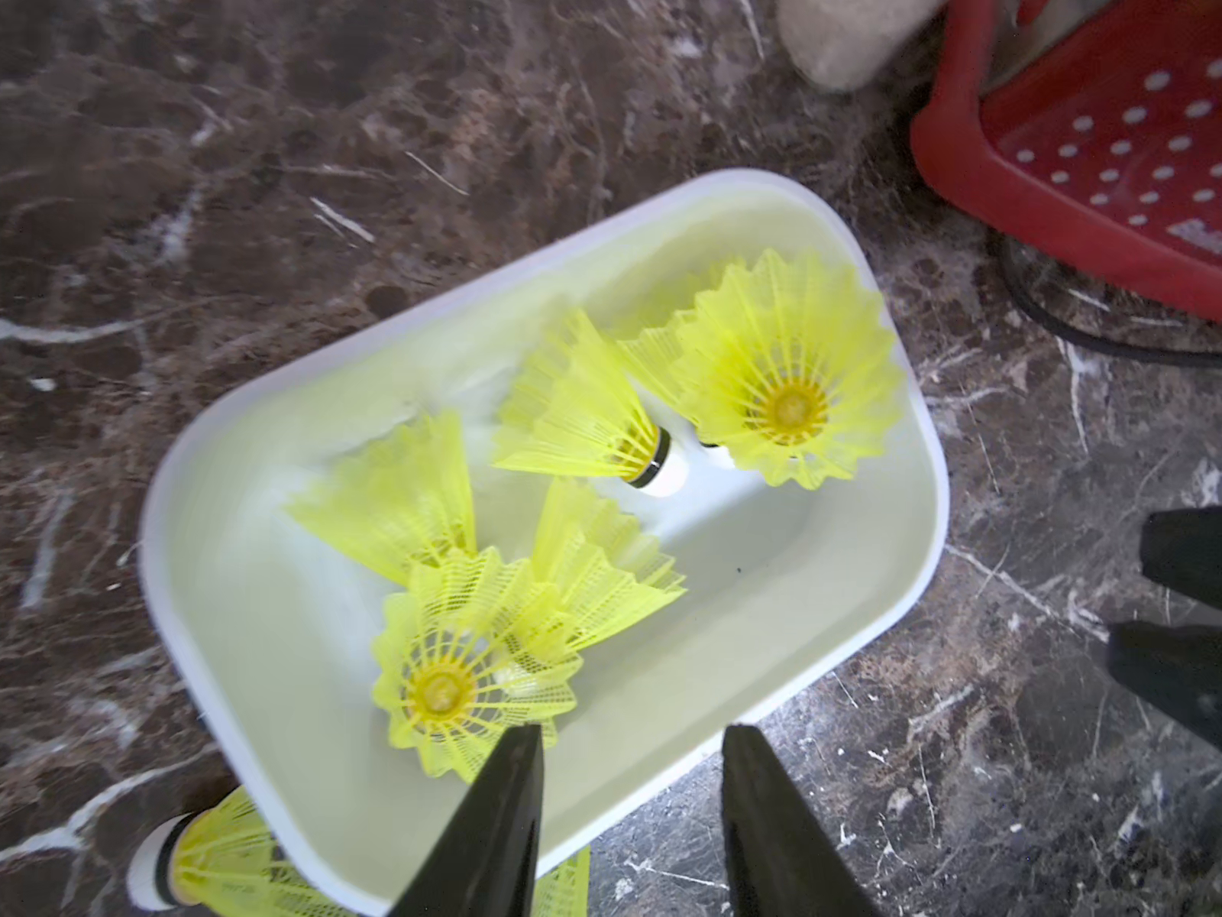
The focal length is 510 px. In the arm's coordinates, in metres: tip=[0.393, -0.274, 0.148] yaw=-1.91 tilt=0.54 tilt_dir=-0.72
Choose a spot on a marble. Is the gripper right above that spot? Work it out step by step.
Marble: at (196, 183)
Spot straight below the gripper: (575, 618)
Error right in the image ≈ -0.142 m
Error up in the image ≈ 0.153 m
Image right, in the arm's axes = (cos(yaw), sin(yaw)) = (cos(-1.91), sin(-1.91)) = (-0.333, -0.943)
Image up, in the arm's axes = (-sin(yaw), cos(yaw)) = (0.943, -0.333)
Move = error right * image right + error up * image up = -0.142 * (-0.333, -0.943) + 0.153 * (0.943, -0.333) = (0.192, 0.083) m
New position = tip + move = (0.393, -0.274) + (0.192, 0.083) = (0.585, -0.191) m
Length of the move = sqrt(0.192^2 + 0.083^2) = 0.209 m
Lined up (within 0.02 m)? 0.209 >= 0.02, so no
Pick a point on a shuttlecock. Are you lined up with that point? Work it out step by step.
Shuttlecock: at (787, 371)
Spot straight below the gripper: (575, 618)
Error right in the image ≈ 0.071 m
Error up in the image ≈ 0.081 m
Image right, in the arm's axes = (cos(yaw), sin(yaw)) = (cos(-1.91), sin(-1.91)) = (-0.333, -0.943)
Image up, in the arm's axes = (-sin(yaw), cos(yaw)) = (0.943, -0.333)
Move = error right * image right + error up * image up = 0.071 * (-0.333, -0.943) + 0.081 * (0.943, -0.333) = (0.053, -0.094) m
New position = tip + move = (0.393, -0.274) + (0.053, -0.094) = (0.446, -0.368) m
Length of the move = sqrt(0.053^2 + (-0.094)^2) = 0.108 m
Lined up (within 0.02 m)? 0.108 >= 0.02, so no
